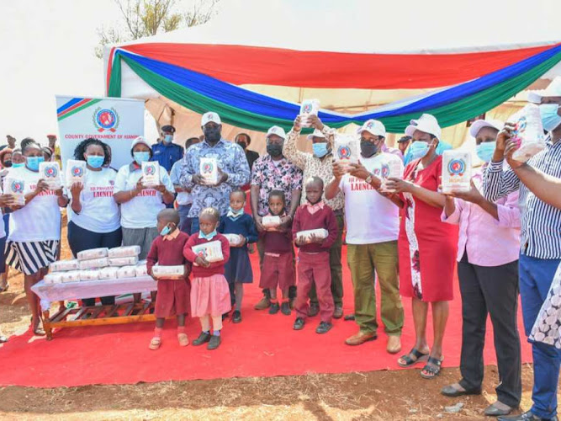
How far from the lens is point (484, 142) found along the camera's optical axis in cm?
287

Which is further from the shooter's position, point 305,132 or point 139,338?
point 305,132

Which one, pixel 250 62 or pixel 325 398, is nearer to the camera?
pixel 325 398

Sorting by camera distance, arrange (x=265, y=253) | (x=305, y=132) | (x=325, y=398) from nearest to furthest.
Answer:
(x=325, y=398), (x=265, y=253), (x=305, y=132)

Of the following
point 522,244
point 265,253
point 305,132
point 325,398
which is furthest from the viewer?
point 305,132

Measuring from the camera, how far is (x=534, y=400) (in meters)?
2.69

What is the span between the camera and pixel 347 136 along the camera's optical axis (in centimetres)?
359

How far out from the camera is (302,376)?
3596 millimetres

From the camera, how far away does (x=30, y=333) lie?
4877 millimetres

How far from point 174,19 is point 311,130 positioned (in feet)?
47.0

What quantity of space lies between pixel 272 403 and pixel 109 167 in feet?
11.3

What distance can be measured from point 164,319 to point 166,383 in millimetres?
969

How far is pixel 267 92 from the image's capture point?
7230 mm

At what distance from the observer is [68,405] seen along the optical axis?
333 centimetres

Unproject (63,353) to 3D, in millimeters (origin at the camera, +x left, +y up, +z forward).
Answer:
(2105, -1384, 4283)

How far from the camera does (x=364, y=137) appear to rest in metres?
3.94

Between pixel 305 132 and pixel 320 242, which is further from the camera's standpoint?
pixel 305 132

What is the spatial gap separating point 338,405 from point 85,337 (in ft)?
9.51

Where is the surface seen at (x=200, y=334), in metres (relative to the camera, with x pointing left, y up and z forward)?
(0.80, -1.25, 4.42)

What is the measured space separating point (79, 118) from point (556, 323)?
539 centimetres

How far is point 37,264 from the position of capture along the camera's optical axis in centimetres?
476

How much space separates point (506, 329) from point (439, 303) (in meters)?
0.67

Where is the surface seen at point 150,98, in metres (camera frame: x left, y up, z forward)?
(1.66, 1.44, 5.62)
